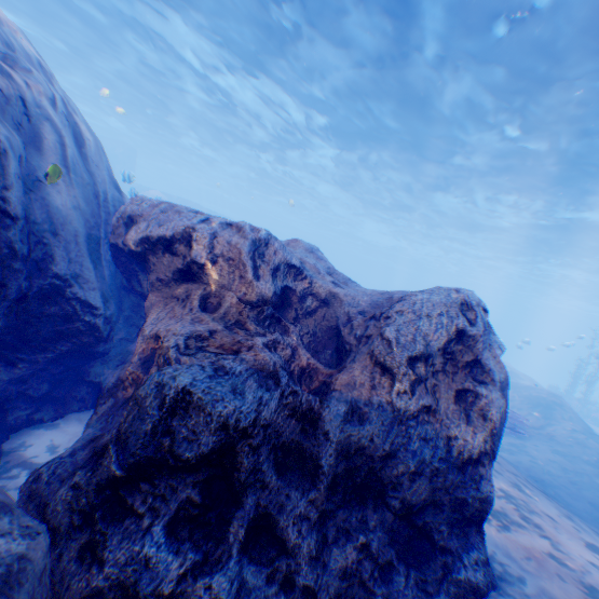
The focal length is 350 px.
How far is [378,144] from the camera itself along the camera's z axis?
76.0 ft

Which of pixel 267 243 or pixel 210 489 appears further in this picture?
pixel 267 243

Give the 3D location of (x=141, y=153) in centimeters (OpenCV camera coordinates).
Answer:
(-2547, -2332, 5543)

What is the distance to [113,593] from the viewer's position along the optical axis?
82.9 inches

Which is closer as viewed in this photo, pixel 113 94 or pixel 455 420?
pixel 455 420

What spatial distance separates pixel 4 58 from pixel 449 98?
1664 cm

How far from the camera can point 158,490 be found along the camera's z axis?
243cm

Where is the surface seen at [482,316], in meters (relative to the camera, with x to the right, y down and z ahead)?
(2.10, 0.21, 4.09)

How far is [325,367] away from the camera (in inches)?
160

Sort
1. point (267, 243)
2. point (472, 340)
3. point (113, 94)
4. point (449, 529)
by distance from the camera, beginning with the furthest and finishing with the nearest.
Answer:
point (113, 94)
point (267, 243)
point (472, 340)
point (449, 529)

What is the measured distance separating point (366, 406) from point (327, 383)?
74 centimetres

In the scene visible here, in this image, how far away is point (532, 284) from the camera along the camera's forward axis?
5113cm

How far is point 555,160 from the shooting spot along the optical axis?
18273mm

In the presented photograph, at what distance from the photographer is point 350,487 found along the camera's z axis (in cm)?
303

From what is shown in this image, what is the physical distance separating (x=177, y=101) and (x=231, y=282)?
29.8m

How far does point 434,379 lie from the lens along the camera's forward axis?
11.8 feet

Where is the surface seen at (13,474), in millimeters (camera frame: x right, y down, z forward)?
(-3325, 2034, 3762)

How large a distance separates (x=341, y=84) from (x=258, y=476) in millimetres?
19652

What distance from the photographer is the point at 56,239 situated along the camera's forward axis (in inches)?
173

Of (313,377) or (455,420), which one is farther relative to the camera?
(313,377)

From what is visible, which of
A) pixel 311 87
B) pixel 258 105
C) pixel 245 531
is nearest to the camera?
pixel 245 531

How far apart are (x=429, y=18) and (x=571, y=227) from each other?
68.0ft

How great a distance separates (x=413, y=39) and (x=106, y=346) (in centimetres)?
1508
